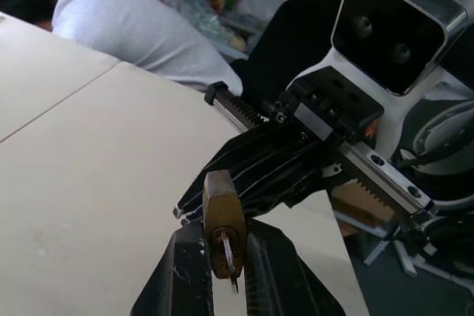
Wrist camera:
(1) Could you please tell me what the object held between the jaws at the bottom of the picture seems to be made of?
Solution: It seems to be made of brass-coloured metal.
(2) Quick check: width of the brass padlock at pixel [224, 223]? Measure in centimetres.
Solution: 1.1 cm
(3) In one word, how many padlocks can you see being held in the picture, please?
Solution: One
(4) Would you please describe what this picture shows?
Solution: A black gripper in the foreground holds a brass-coloured padlock with a key in it over a pale tabletop, with another robotic gripper behind it and part of a person in grey clothing at the top.
